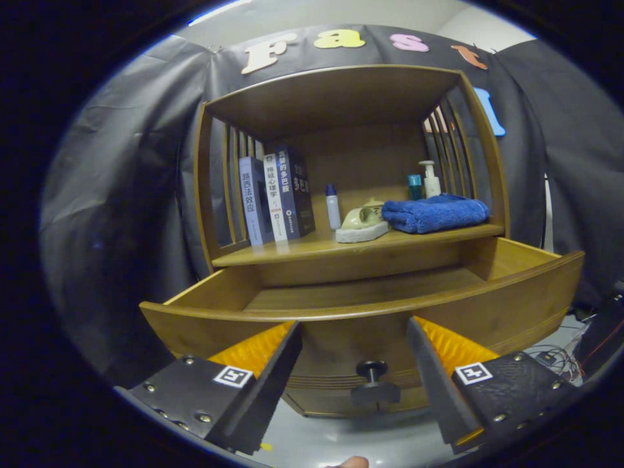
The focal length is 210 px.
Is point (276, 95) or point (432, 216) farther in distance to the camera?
point (276, 95)

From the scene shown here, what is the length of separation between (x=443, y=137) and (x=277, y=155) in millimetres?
437

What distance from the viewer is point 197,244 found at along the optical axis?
27.73 inches

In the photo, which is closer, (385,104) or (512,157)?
(385,104)

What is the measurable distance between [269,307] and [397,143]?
64.1 cm

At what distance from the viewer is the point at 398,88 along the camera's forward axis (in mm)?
346

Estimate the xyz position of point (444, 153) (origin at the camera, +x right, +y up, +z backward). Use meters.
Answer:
(0.344, 0.260, -0.458)

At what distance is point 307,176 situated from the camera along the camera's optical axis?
0.649 m

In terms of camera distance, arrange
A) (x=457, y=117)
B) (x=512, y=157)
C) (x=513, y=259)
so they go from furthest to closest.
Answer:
(x=512, y=157)
(x=457, y=117)
(x=513, y=259)

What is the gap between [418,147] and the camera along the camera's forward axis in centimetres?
57.1

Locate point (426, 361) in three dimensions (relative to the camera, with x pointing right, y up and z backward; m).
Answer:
(0.055, -0.076, -0.079)

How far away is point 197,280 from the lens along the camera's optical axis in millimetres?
713

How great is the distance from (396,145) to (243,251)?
1.858 ft

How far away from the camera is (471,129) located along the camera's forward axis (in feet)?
1.787

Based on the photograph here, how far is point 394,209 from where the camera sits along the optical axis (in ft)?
1.342

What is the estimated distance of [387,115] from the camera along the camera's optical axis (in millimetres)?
510

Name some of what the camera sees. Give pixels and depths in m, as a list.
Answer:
- white pump bottle (430, 179): 0.498 m
- blue cap (331, 190): 0.562 m
- folded blue towel (435, 214): 0.298 m
- countertop (299, 250): 0.355 m

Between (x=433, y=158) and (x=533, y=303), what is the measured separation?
0.577 meters
